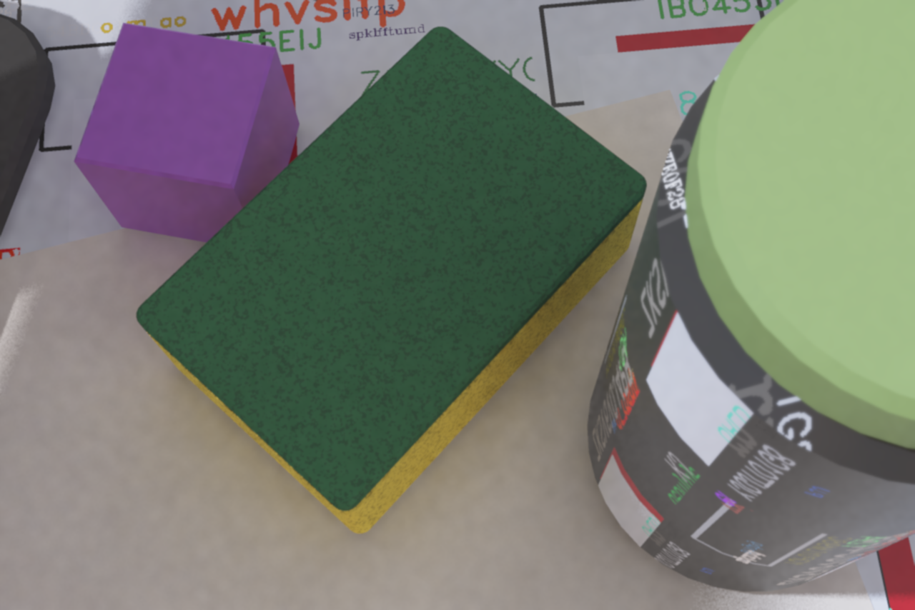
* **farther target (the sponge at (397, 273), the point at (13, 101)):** the point at (13, 101)
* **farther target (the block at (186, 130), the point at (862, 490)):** the block at (186, 130)
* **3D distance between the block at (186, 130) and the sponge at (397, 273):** 0.066 m
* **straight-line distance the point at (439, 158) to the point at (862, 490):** 0.148 m
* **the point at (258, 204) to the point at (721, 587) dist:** 0.147 m
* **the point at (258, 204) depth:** 0.281 m
